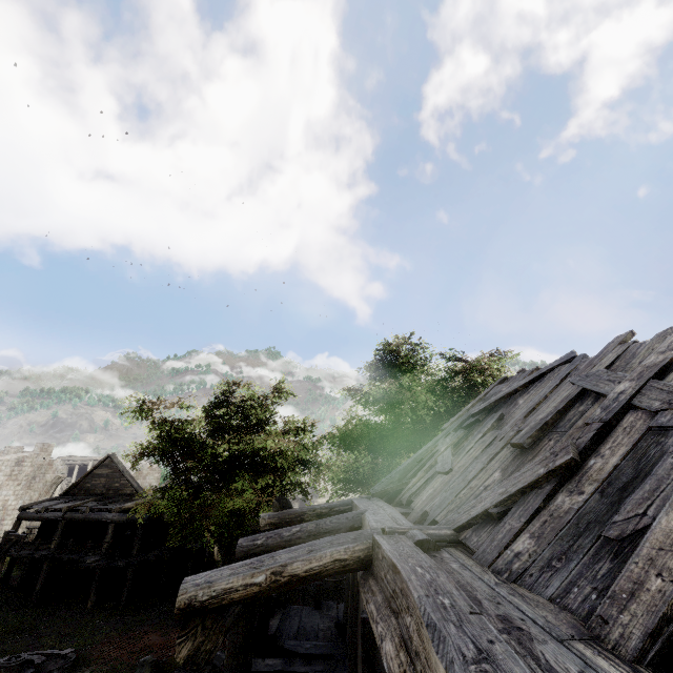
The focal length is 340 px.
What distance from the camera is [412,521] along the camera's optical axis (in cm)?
579

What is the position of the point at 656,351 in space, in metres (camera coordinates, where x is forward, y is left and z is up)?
(4.25, -4.05, -0.19)

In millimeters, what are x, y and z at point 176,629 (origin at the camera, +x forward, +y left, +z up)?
(15961, 7606, -13891)

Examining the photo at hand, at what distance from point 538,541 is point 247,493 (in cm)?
1187

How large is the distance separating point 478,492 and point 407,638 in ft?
9.05

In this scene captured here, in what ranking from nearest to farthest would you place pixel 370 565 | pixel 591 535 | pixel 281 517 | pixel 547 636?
pixel 547 636 < pixel 591 535 < pixel 370 565 < pixel 281 517

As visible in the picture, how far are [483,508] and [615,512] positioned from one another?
1.61 meters

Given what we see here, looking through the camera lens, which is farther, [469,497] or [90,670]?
[90,670]

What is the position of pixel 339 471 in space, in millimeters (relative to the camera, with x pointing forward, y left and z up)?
(12227, -96, -4910)

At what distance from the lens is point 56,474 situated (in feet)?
124

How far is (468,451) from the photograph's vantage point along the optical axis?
21.1ft

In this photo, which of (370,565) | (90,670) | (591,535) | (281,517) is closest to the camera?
(591,535)

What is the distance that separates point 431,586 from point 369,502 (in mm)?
5346

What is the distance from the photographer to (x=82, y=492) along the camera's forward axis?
1024 inches

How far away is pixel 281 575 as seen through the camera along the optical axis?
4.02 m

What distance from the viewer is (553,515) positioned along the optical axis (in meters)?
3.22

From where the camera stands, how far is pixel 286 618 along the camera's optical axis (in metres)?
9.17

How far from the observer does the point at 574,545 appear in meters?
2.77

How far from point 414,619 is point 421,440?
1511 cm

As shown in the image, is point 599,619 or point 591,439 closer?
point 599,619

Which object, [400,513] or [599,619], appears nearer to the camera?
[599,619]

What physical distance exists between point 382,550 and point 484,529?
1.29 m

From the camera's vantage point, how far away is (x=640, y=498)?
2.63 meters
